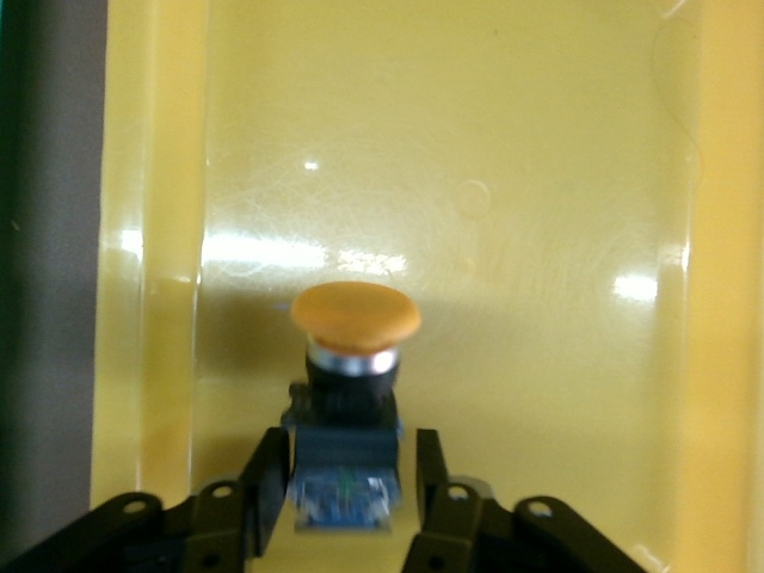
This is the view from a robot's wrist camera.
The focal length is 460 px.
(1) In the image from the wrist camera, what shift lines the gripper up on the yellow tray at (x=540, y=167)? Round it.
Solution: 8 cm to the right; 11 cm up
(2) Distance of the yellow tray at (x=540, y=167) from the lens? Round it.
Solution: 20 cm
(3) How far are you from the yellow button at (x=351, y=316)? Measure from the fingertips. Round it.
Solution: 6 cm
